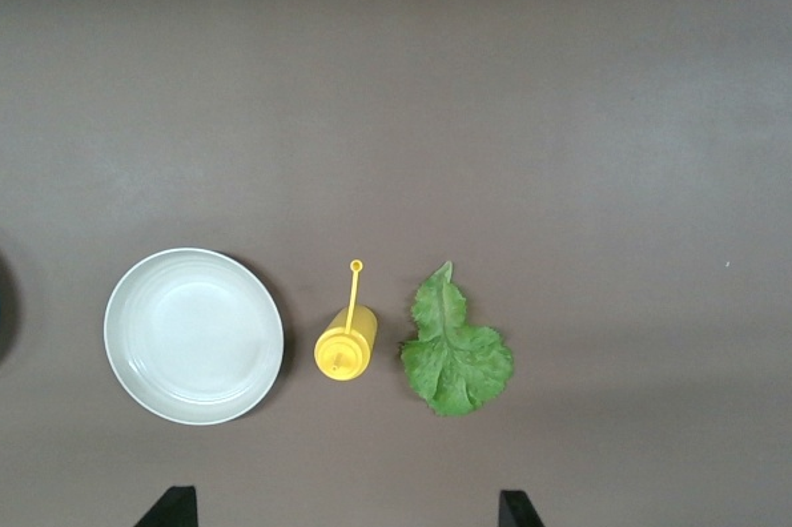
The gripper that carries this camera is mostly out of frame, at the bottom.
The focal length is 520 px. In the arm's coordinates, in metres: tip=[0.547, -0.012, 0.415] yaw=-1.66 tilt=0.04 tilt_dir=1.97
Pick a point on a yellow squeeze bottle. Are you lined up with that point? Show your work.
Yellow squeeze bottle: at (344, 346)
Going straight down, the gripper lands at: (385, 318)
Error right in the picture ≈ -0.031 m
Error up in the picture ≈ -0.003 m
Picture right, in the arm's axes = (cos(yaw), sin(yaw)) = (cos(-1.66), sin(-1.66)) = (-0.089, -0.996)
Picture up, in the arm's axes = (-sin(yaw), cos(yaw)) = (0.996, -0.089)
Move = error right × picture right + error up × picture up = -0.031 × (-0.089, -0.996) + (-0.003) × (0.996, -0.089) = (0.000, 0.031) m
New position = tip + move = (0.547, -0.012) + (0.000, 0.031) = (0.547, 0.019) m
Distance to move = √(0.000² + 0.031²) = 0.031 m
Lined up (within 0.02 m)? 0.031 ≥ 0.02, so no
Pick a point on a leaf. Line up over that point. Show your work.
Leaf: at (458, 362)
Going straight down, the gripper lands at: (385, 318)
Error right in the picture ≈ 0.081 m
Error up in the picture ≈ -0.048 m
Picture right, in the arm's axes = (cos(yaw), sin(yaw)) = (cos(-1.66), sin(-1.66)) = (-0.089, -0.996)
Picture up, in the arm's axes = (-sin(yaw), cos(yaw)) = (0.996, -0.089)
Move = error right × picture right + error up × picture up = 0.081 × (-0.089, -0.996) + (-0.048) × (0.996, -0.089) = (-0.055, -0.076) m
New position = tip + move = (0.547, -0.012) + (-0.055, -0.076) = (0.492, -0.088) m
Distance to move = √((-0.055)² + (-0.076)²) = 0.094 m
Lined up already (within 0.02 m)? 0.094 ≥ 0.02, so no
